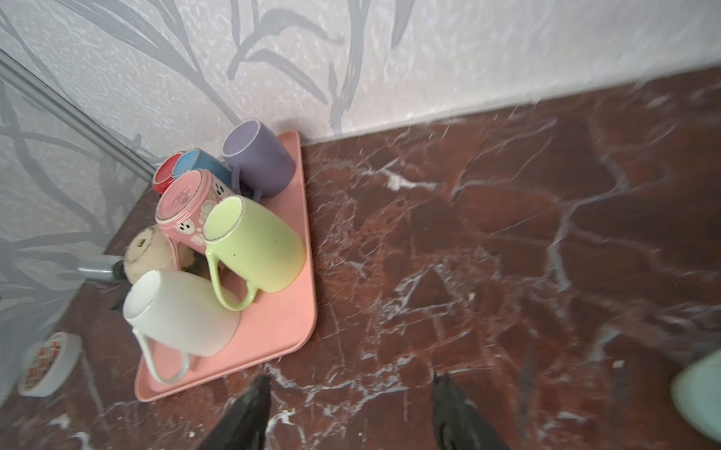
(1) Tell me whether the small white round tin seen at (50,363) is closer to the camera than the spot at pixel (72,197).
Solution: yes
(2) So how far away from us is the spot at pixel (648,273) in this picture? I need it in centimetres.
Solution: 22cm
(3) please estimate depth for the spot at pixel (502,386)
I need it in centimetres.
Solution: 22cm
